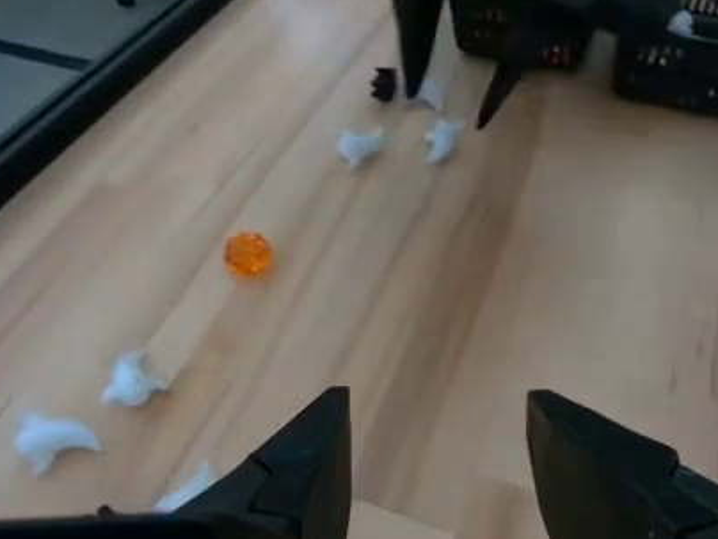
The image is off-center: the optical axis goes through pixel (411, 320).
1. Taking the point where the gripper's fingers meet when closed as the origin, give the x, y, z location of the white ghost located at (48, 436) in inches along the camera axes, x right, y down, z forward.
(-6.2, 1.1, 4.8)
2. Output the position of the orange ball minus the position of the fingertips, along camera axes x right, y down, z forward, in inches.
(-3.6, -2.2, 7.1)
